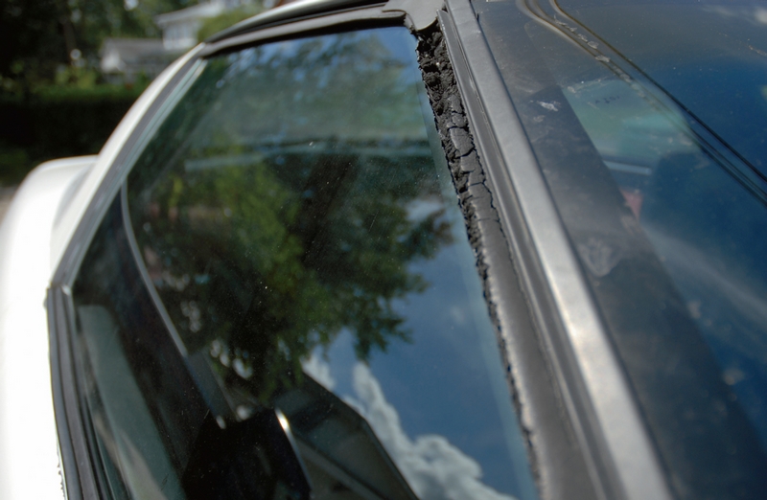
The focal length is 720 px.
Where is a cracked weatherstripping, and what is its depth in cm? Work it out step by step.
Location: (468, 184)
Edges: (429, 31), (537, 475)
Size in the image = sqrt((537 - 429)^2 + (475 - 31)^2) = 457 px
True size: about 38.3 cm
Distance = focal length * true size / size in the image = 720 * 38.3 / 457 = 60.3 cm
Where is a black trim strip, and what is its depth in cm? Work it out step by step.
Location: (67, 402)
Edges: (54, 287), (81, 498)
Size in the image = sqrt((81 - 54)^2 + (498 - 287)^2) = 213 px
True size: about 23.0 cm
Distance = focal length * true size / size in the image = 720 * 23.0 / 213 = 77.7 cm
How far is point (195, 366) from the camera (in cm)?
74.2
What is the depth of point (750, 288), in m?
0.520
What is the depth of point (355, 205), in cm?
72.6
